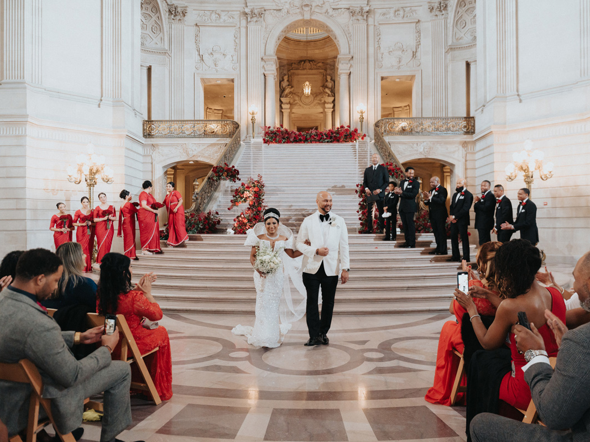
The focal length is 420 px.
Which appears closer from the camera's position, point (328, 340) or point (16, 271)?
point (16, 271)

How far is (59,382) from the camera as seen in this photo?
6.90ft

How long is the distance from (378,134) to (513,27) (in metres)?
5.35

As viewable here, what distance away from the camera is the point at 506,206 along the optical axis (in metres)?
8.21

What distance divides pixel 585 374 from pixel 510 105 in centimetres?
1321

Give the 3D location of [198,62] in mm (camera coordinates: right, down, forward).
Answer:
(-4669, -7717, 20387)

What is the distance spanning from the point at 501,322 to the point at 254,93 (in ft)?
63.2

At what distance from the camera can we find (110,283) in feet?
10.0

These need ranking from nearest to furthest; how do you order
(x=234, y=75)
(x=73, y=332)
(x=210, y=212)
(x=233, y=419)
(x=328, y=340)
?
(x=73, y=332) → (x=233, y=419) → (x=328, y=340) → (x=210, y=212) → (x=234, y=75)

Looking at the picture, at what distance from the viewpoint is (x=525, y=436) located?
180cm

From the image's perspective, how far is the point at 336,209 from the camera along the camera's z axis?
12321 mm

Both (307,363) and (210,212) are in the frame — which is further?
(210,212)

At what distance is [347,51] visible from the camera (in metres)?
20.3

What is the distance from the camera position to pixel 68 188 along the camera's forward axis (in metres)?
12.3

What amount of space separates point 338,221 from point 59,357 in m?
3.26

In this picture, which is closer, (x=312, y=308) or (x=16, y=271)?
(x=16, y=271)

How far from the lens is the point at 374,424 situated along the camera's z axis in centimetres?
286

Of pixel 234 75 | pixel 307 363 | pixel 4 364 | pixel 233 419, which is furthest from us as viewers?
pixel 234 75

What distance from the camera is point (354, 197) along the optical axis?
519 inches

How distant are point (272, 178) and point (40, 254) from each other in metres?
12.8

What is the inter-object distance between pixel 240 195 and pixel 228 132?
7.20 meters

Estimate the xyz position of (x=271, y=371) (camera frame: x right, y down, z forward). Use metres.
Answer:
(-0.22, 1.41, 3.93)

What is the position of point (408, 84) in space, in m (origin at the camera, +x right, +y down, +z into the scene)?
(6.27, -7.57, 23.17)
